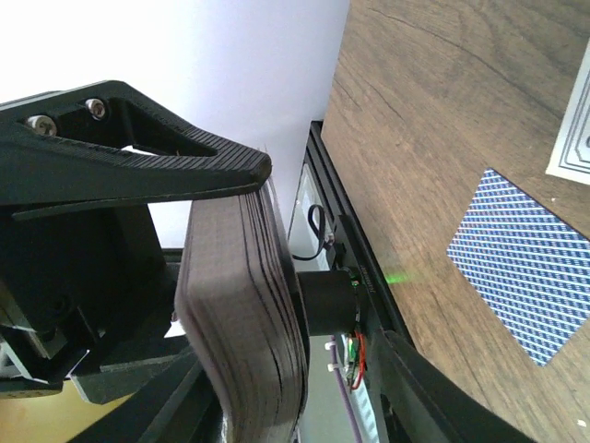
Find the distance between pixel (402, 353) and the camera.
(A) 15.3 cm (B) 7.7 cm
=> B
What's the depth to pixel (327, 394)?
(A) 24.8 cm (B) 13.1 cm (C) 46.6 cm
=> C
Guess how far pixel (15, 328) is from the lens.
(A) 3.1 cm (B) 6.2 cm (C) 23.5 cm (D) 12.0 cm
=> D
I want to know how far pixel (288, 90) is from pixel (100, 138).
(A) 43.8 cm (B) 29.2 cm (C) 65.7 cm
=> A
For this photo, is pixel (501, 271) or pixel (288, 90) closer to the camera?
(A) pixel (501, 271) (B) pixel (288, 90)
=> A
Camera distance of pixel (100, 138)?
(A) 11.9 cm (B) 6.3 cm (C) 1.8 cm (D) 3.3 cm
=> A
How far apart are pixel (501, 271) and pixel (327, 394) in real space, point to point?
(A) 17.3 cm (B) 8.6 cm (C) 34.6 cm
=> C
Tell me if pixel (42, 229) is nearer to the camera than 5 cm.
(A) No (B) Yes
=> A
